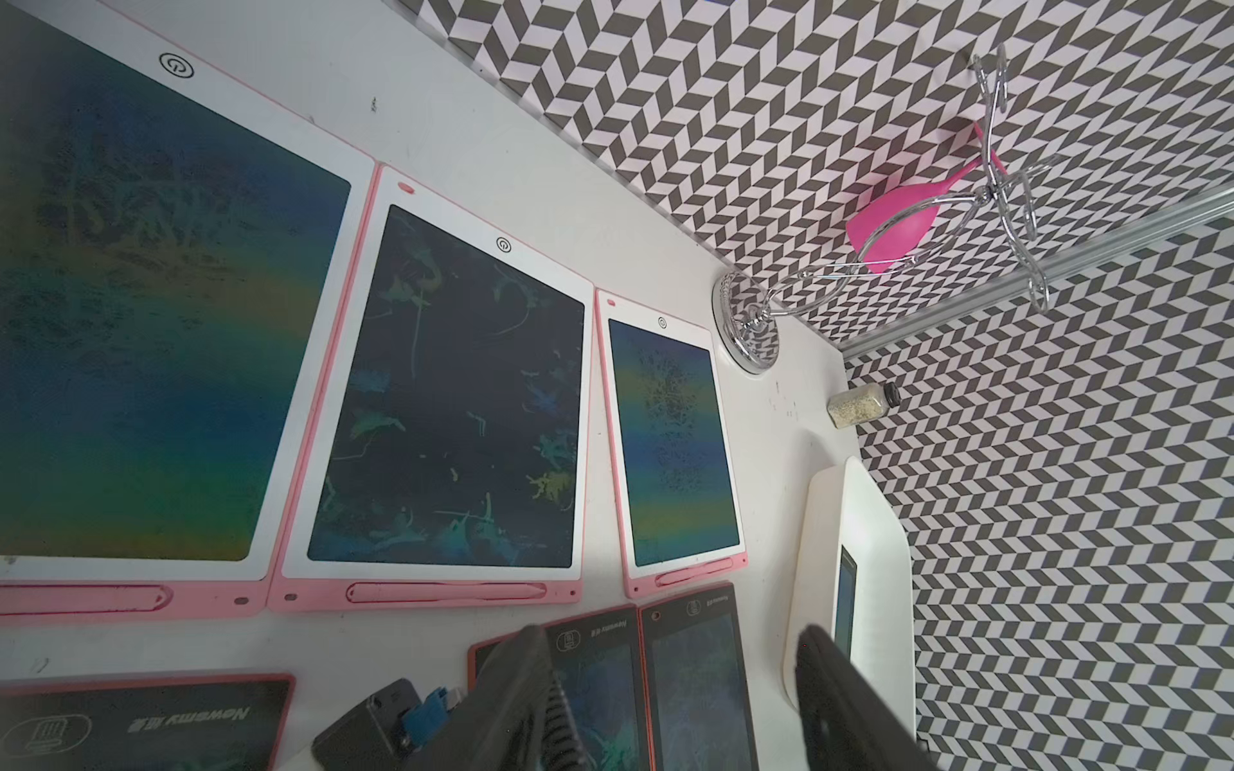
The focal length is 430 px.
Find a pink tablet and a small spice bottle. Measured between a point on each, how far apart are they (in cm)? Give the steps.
Pink tablet: at (182, 212), depth ≈ 24.0 cm
Small spice bottle: at (863, 403), depth ≈ 77.7 cm
Difference in the image plane ≈ 65.5 cm
Depth difference = 77.7 − 24.0 = 53.7 cm
Total distance = √(difference in the image plane² + depth difference²) = √(65.5² + 53.7²) = 84.7 cm
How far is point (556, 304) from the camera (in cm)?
41.3
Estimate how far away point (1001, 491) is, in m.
0.761
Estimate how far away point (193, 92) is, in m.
0.257
